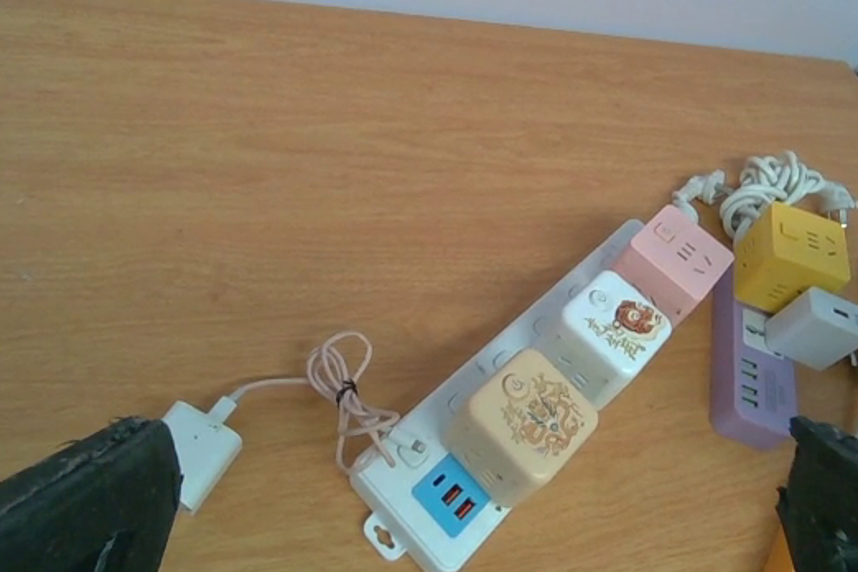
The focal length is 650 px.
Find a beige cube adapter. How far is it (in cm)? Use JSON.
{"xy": [527, 419], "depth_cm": 32.5}
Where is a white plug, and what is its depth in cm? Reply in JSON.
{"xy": [819, 328], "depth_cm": 44.5}
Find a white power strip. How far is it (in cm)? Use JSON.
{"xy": [399, 526], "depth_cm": 34.0}
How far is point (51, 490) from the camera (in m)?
0.07
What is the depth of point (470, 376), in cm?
39.9
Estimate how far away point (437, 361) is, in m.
0.43
